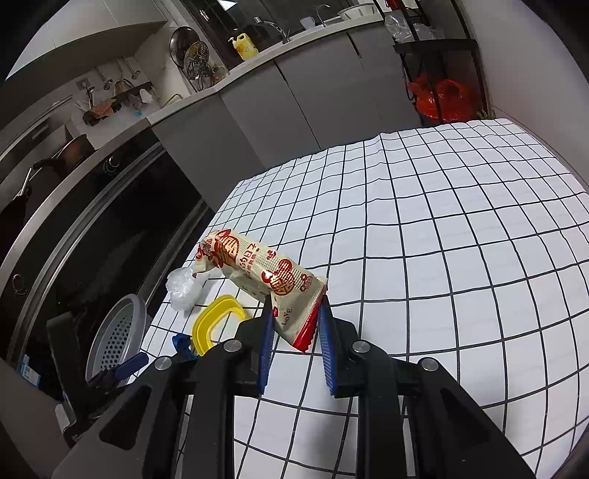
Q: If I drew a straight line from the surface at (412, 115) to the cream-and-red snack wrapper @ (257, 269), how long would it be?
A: around 1085 millimeters
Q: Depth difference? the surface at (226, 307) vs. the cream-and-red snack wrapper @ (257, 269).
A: around 151 millimeters
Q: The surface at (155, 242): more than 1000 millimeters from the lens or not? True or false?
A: false
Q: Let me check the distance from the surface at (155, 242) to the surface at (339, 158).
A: around 612 millimeters
